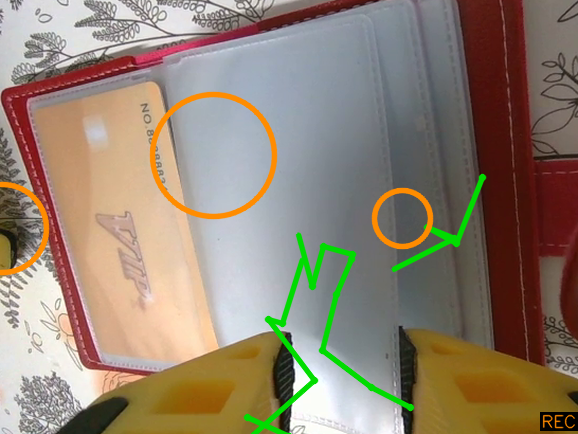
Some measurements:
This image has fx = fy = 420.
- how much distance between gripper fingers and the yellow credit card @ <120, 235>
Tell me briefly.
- The gap is 8.3 cm.
